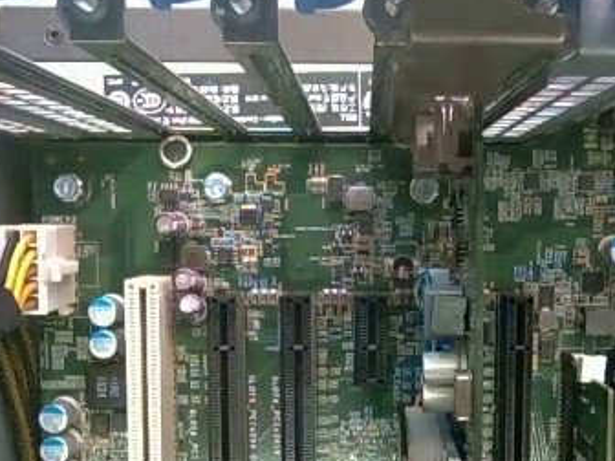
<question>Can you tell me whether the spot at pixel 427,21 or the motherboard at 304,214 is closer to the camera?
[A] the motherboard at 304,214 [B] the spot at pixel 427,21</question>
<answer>B</answer>
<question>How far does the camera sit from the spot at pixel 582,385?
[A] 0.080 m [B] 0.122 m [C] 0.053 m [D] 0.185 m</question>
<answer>D</answer>
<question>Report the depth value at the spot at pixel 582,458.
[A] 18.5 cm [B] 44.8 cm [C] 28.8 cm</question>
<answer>A</answer>
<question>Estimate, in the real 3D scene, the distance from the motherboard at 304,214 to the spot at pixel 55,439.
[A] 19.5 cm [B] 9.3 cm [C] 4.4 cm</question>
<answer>B</answer>
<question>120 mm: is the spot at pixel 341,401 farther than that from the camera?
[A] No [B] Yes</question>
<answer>B</answer>
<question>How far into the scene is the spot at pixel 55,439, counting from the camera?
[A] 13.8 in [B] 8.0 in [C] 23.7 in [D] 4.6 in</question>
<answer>B</answer>
